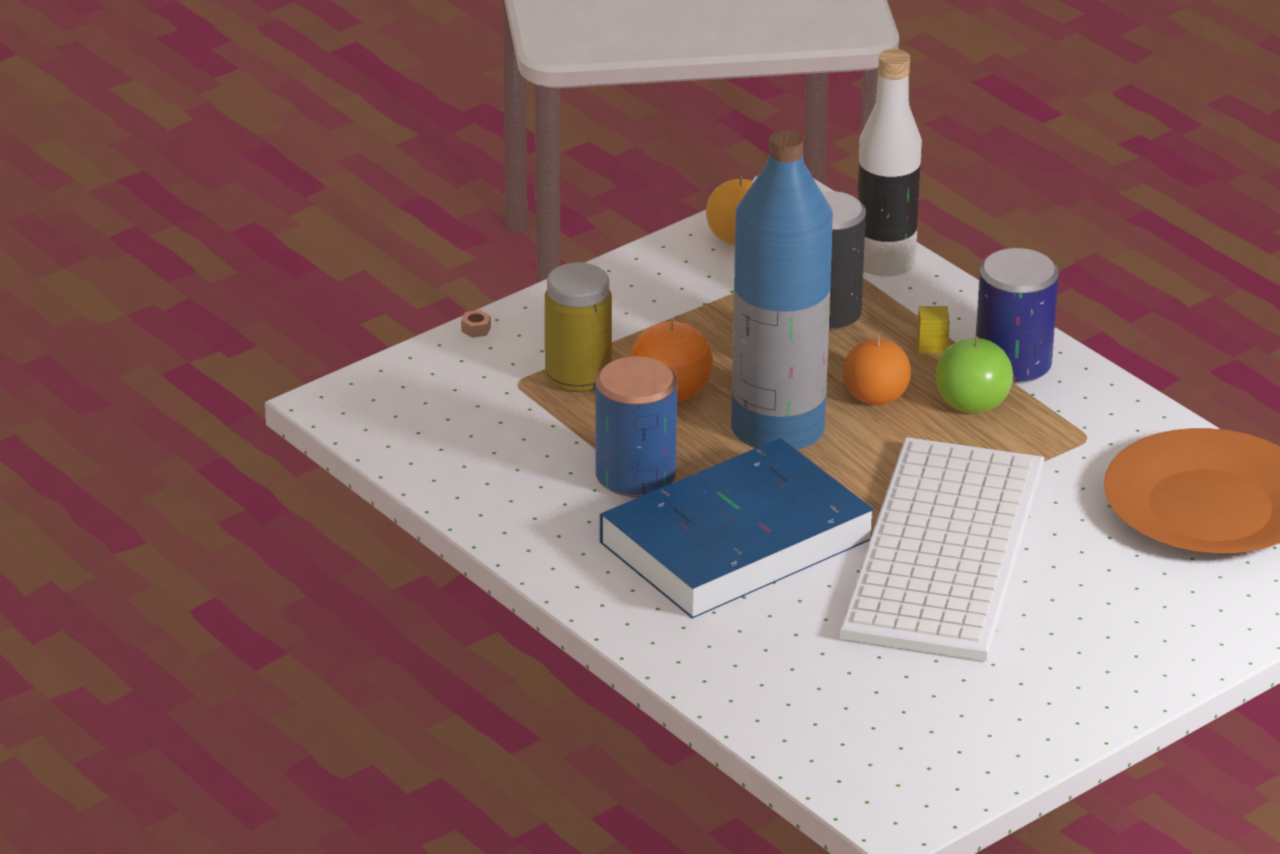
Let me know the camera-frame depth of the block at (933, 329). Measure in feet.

roughly 13.8 ft

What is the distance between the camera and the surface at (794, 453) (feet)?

roughly 13.2 ft

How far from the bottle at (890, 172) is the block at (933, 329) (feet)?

roughly 0.6 ft

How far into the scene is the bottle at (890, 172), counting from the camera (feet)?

roughly 14.0 ft

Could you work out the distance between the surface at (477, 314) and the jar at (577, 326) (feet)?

roughly 0.6 ft

